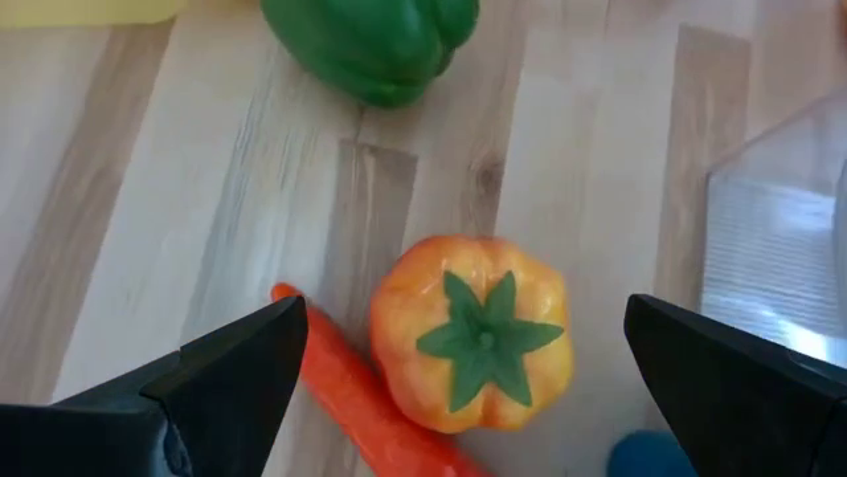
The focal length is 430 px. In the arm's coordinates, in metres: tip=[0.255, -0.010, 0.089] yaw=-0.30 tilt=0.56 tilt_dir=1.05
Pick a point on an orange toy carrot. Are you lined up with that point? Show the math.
Orange toy carrot: pixel (364, 396)
Spot straight below the gripper: (445, 320)
Error right in the image ≈ -0.027 m
Error up in the image ≈ -0.029 m
Image right, in the arm's axes = (cos(yaw), sin(yaw)) = (cos(-0.30), sin(-0.30)) = (0.955, -0.296)
Image up, in the arm's axes = (-sin(yaw), cos(yaw)) = (0.296, 0.955)
Move = error right × image right + error up × image up = -0.027 × (0.955, -0.296) + (-0.029) × (0.296, 0.955) = (-0.034, -0.020) m
Goal = tip + move = (0.255, -0.010) + (-0.034, -0.020) = (0.221, -0.030) m
Length of the move = √((-0.034)² + (-0.020)²) = 0.039 m
Lined up (within 0.02 m)? 0.039 ≥ 0.02, so no
